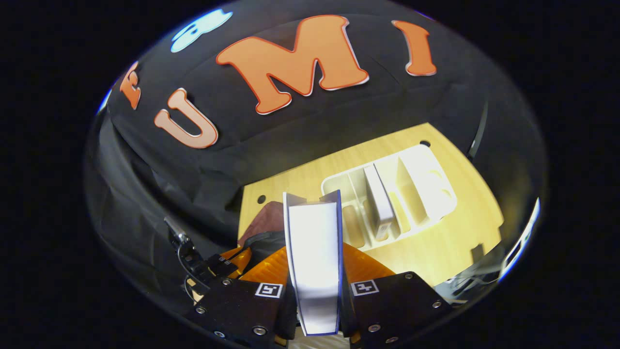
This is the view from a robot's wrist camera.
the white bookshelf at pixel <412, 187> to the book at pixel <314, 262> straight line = 41.3 centimetres
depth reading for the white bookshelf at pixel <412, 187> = 38.1 centimetres
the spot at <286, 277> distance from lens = 8.4 centimetres
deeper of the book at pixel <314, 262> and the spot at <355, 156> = The spot at <355, 156>
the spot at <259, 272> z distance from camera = 8.8 centimetres
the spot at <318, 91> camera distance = 42.3 centimetres
